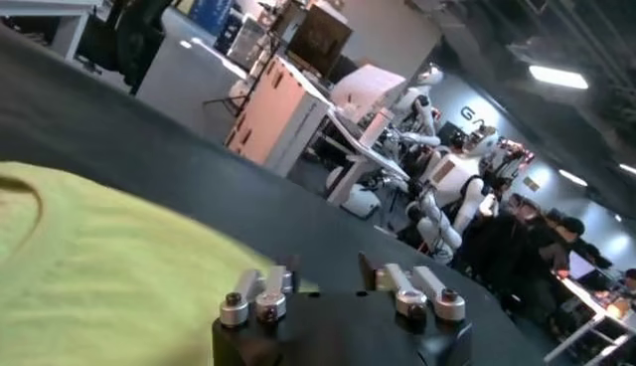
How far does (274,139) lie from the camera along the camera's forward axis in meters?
1.227

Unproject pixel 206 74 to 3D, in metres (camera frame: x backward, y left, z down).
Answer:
(-4.111, 1.422, -1.389)

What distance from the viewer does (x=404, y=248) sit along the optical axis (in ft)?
2.296

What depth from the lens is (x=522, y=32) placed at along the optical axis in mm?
5911

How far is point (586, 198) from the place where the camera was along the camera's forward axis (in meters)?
5.706

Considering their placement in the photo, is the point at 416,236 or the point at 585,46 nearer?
the point at 416,236

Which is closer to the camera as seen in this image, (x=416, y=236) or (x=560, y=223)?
(x=416, y=236)

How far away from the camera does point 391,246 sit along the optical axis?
66.0 cm

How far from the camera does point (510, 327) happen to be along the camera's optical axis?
704 millimetres

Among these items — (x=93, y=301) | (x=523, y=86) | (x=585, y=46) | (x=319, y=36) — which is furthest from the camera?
(x=523, y=86)

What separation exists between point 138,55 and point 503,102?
23.235 feet

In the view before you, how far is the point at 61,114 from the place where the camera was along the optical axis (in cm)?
35.6

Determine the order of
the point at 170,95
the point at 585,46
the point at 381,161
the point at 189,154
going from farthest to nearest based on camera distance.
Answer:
the point at 585,46, the point at 170,95, the point at 381,161, the point at 189,154

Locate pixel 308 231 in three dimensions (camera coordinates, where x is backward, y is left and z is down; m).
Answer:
(-0.494, 0.015, 0.071)

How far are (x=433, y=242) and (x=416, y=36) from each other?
21.136 ft

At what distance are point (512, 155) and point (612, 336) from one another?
6.451 ft

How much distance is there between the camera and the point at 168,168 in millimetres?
399

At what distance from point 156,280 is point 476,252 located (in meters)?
3.388

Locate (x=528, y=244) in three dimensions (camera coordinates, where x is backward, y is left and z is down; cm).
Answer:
(-290.5, -188.1, 53.7)

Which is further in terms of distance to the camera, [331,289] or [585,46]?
[585,46]

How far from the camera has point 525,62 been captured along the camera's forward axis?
6.680 meters

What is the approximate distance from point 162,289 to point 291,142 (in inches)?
40.03

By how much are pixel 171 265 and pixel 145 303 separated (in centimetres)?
4.1
